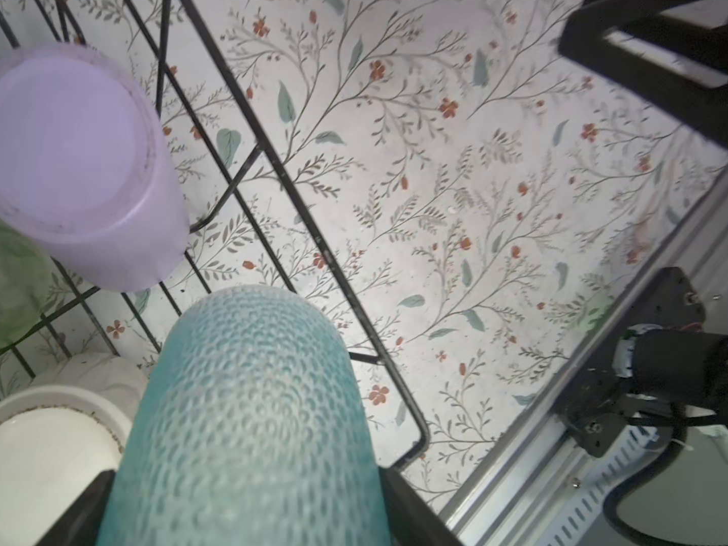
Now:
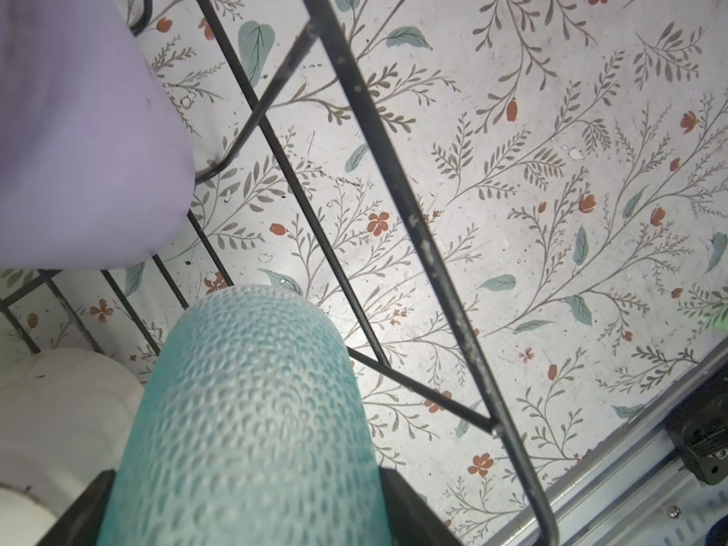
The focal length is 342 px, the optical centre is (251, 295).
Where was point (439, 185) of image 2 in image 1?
[360, 232]
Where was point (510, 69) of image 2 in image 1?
[399, 157]
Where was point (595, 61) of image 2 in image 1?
[454, 152]
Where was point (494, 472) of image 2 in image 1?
[430, 455]
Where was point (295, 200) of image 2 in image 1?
[261, 244]
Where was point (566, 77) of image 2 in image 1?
[437, 161]
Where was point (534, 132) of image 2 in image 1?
[421, 196]
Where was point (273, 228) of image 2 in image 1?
[244, 264]
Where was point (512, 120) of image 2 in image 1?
[405, 188]
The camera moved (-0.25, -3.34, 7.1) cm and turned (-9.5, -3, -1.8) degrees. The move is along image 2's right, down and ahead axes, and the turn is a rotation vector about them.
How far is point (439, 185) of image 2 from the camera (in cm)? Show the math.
Match in image 1: (360, 232)
Lens distortion: small
Without the rotation = (360, 232) rotated by (9.5, 3, 1.8) degrees = (389, 173)
Shift in x = 389 − 439 = -50 px
Pixels from centre = 389 − 251 = 138 px
Depth = (focal length × move right − pixels from centre × move ahead) ÷ shift = (342 × (-0.25) − 138 × 7.1) ÷ (-50) = (-85.5 − 979.8) ÷ (-50) = -1065.3 ÷ (-50) = 21.3 cm
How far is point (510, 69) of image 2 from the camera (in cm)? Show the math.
Match in image 1: (399, 157)
Lens distortion: small, but non-square pixels can throw off triangulation
Depth ≈ 20.2 cm
